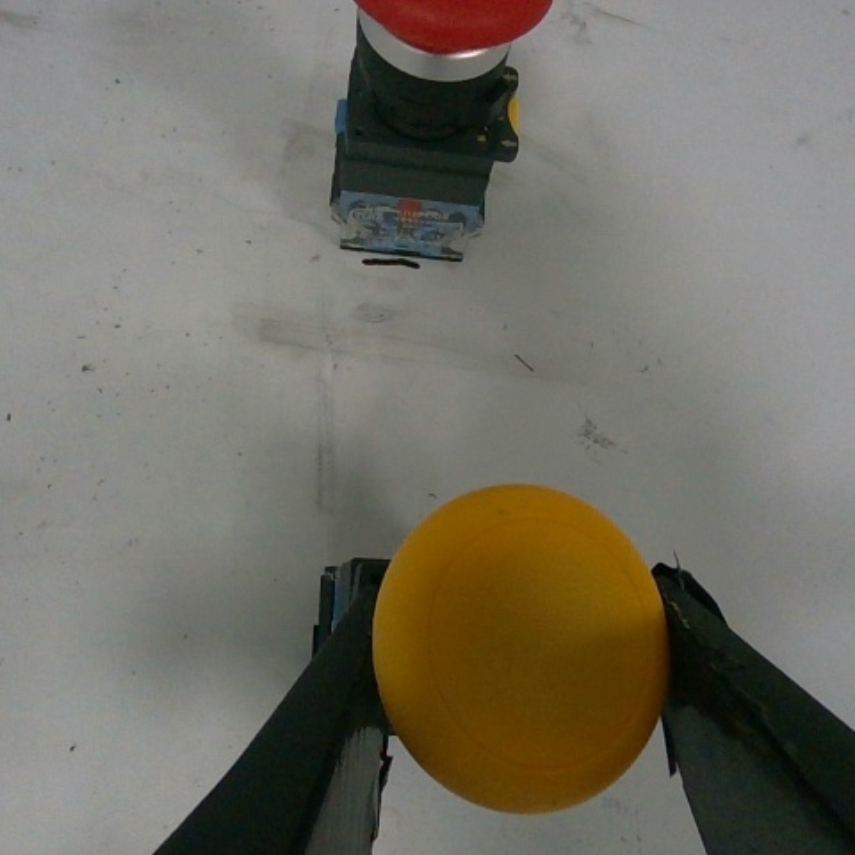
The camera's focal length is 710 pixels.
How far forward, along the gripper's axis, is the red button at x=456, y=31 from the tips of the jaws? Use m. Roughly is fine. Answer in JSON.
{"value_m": 0.06}

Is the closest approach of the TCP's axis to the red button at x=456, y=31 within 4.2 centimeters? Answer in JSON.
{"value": false}

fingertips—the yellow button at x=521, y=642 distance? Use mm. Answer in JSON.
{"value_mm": 18}

